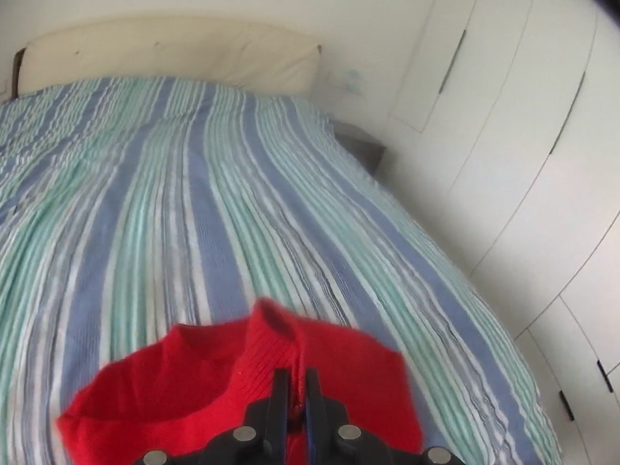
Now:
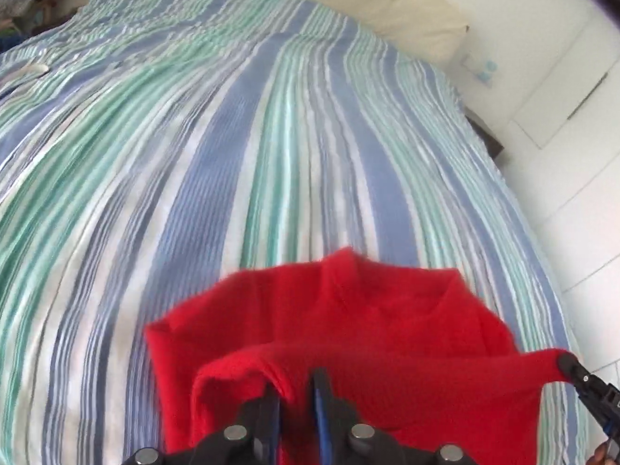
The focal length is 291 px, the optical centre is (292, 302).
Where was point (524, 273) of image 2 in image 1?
[391, 270]
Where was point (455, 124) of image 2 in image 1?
[317, 152]
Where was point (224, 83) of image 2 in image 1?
[93, 206]
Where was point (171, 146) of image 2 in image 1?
[59, 283]
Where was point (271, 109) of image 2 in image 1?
[128, 221]
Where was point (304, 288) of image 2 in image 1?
[149, 364]
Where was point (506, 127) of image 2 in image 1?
[386, 126]
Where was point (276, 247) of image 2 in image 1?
[132, 339]
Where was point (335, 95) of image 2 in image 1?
[188, 178]
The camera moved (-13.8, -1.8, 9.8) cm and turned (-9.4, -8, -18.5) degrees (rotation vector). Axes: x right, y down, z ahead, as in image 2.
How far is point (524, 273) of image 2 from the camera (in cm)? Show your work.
Match in image 1: (391, 270)
Lens distortion: too large to triangulate
Estimated depth ~ 41.5 cm
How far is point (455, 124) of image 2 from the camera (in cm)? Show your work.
Match in image 1: (317, 152)
Lens distortion: too large to triangulate
Estimated depth ~ 71.5 cm
